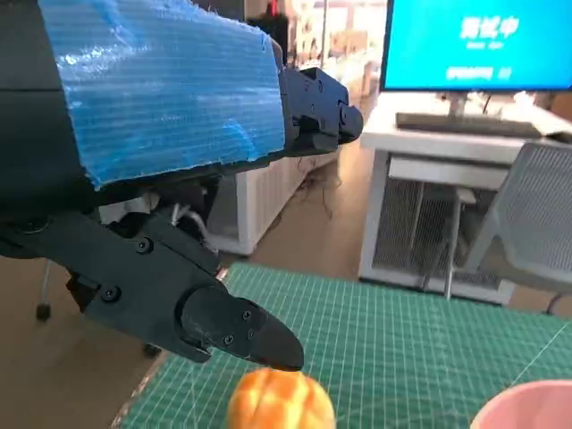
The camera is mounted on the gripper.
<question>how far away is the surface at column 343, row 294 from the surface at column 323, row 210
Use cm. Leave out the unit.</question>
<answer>194.6</answer>
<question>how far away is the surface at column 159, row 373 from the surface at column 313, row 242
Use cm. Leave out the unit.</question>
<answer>167.7</answer>
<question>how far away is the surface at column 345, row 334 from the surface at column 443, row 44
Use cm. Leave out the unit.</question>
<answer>101.9</answer>
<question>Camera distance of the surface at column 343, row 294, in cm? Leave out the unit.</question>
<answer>42.7</answer>
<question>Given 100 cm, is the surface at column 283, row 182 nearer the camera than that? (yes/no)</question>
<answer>no</answer>
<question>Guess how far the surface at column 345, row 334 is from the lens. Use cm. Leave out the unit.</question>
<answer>36.6</answer>
